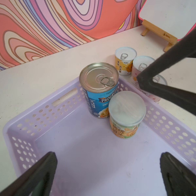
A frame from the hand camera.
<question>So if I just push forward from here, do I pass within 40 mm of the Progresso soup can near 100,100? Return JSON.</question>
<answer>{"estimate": true}</answer>
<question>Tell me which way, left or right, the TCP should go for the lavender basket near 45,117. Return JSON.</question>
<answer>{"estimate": "left"}</answer>
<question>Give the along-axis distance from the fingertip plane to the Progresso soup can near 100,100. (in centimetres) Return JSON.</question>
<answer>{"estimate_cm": 14.1}</answer>
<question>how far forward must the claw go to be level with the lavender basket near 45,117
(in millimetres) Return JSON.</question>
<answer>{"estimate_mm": 141}</answer>
